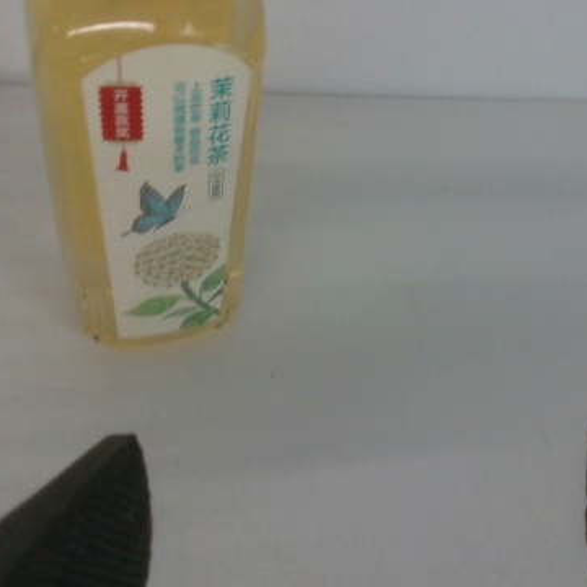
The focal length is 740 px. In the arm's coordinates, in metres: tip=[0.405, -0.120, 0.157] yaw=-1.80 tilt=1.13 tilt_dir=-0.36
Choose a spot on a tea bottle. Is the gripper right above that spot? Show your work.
Tea bottle: pixel (162, 180)
Spot straight below the gripper: below the image
Error right in the image ≈ -0.050 m
Error up in the image ≈ 0.122 m
Image right, in the arm's axes = (cos(yaw), sin(yaw)) = (cos(-1.80), sin(-1.80)) = (-0.227, -0.974)
Image up, in the arm's axes = (-sin(yaw), cos(yaw)) = (0.974, -0.227)
Move = error right * image right + error up * image up = -0.050 * (-0.227, -0.974) + 0.122 * (0.974, -0.227) = (0.130, 0.021) m
New position = tip + move = (0.405, -0.120) + (0.130, 0.021) = (0.535, -0.099) m
Length of the move = sqrt(0.130^2 + 0.021^2) = 0.132 m
Lined up (within 0.02 m)? 0.132 >= 0.02, so no
